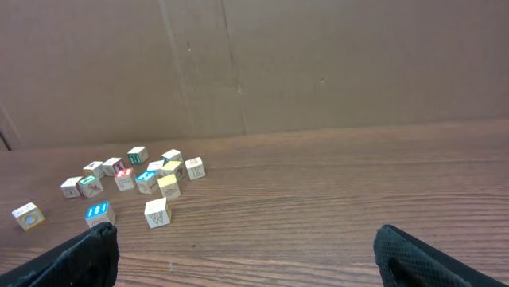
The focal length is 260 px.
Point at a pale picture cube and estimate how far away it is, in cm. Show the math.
Position in the image: (29, 216)
Edge pixels: (22, 206), (34, 225)
Apparent size = √((34 − 22)² + (225 − 206)²) = 22 px
True size ≈ 3.8 cm
Distance from the camera = focal length × true size / apparent size = 260 × 3.8 / 22 = 44.9 cm
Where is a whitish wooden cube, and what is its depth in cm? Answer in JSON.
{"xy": [99, 212], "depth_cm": 39.6}
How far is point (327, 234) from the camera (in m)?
0.33
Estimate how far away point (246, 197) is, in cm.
42.3
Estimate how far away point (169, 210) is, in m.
0.41
